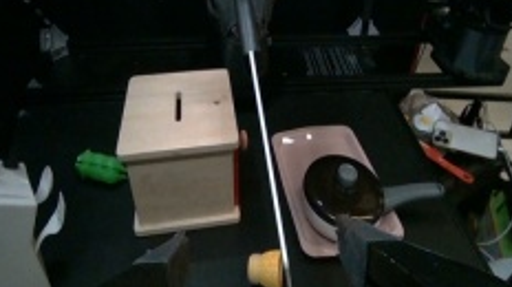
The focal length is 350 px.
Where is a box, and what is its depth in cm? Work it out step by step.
Location: (177, 137)
Opposite edges: (120, 157), (236, 146)
Size in pixels = sqrt((236 - 120)^2 + (157 - 146)^2) = 117 px
Real size: about 13.3 cm
Distance from the camera = focal length * real size / size in pixels = 350 * 13.3 / 117 = 39.8 cm
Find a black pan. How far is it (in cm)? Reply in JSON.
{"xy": [334, 186], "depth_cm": 45.0}
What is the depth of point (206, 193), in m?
0.442
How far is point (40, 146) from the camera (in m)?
0.555
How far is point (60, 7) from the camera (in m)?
0.696
